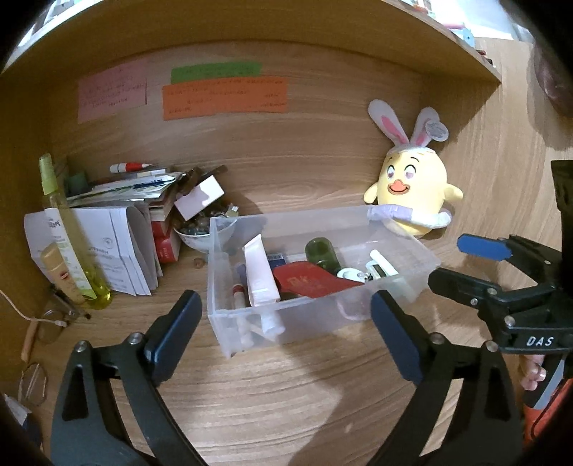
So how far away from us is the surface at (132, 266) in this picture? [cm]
22.3 centimetres
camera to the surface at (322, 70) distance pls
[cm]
31.0 centimetres
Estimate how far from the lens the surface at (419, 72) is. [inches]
12.8 inches
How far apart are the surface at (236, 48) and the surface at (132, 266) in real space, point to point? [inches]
14.1 inches
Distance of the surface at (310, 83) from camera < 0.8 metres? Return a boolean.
true
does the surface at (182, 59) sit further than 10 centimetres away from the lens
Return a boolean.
true
